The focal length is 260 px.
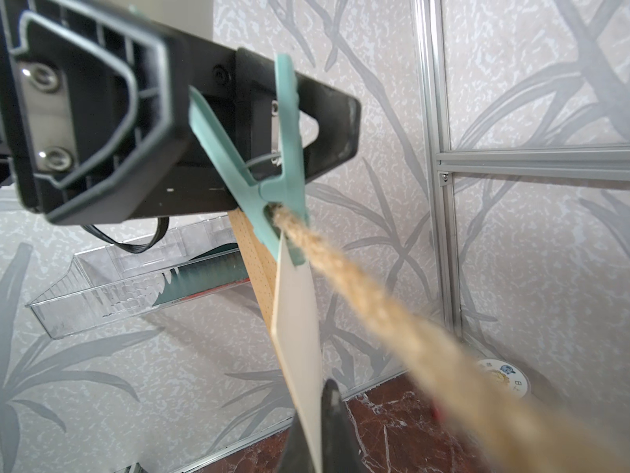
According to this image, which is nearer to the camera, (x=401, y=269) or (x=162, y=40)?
(x=162, y=40)

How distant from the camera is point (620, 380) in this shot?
344 millimetres

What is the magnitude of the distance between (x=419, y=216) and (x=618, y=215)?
0.29 metres

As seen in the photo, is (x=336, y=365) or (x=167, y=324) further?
(x=336, y=365)

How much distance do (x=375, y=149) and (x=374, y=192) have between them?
0.08 meters

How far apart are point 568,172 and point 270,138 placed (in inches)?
14.30

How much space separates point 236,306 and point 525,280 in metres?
0.51

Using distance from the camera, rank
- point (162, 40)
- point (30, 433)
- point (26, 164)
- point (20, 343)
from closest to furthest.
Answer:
point (162, 40) < point (26, 164) < point (20, 343) < point (30, 433)

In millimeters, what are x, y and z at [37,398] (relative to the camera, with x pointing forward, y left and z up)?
(457, 476, -259)

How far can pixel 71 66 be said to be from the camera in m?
0.07

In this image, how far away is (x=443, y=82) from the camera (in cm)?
47.0

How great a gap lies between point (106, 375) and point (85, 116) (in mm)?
570

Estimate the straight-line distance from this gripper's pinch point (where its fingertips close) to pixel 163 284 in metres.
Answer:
0.37

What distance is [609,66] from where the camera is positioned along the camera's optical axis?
0.903 ft

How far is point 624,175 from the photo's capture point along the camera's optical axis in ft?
0.85

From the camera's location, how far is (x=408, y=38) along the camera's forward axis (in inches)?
18.57

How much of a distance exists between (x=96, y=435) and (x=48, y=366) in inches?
6.11

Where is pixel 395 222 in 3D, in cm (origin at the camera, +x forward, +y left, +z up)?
(54.8, -16.6, 2.7)

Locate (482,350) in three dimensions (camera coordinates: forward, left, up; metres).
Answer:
(0.576, -0.368, -0.233)

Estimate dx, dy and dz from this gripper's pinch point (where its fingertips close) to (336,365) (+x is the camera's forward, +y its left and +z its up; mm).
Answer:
(500, -48, -220)

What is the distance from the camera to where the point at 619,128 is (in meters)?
0.28

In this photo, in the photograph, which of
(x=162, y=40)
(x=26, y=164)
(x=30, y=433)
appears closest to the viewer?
(x=162, y=40)

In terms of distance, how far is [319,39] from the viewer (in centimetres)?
43.7

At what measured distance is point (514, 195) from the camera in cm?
41.0

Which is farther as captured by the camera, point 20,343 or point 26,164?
point 20,343

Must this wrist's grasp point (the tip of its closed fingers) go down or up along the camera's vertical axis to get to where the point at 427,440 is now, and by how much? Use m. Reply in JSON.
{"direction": "down", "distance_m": 0.266}

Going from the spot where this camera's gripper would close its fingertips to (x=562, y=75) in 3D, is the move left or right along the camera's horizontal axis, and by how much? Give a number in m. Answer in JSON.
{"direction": "right", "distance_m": 0.293}
